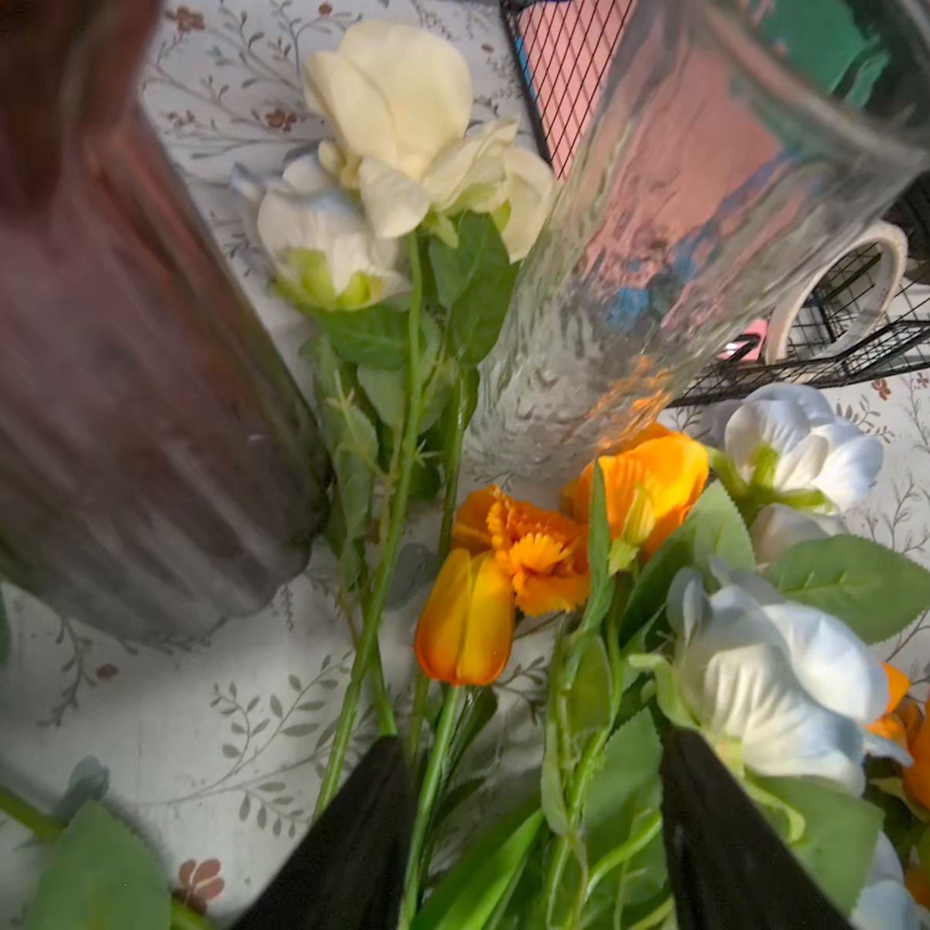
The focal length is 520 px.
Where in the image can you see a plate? There isn't a plate in this view.
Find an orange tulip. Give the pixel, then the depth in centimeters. <469, 615>, 17.5 centimeters
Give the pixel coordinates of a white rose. <777, 678>
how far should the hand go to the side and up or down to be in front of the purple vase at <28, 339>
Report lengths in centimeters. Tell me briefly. 6.9 centimeters left and 7.0 centimeters up.
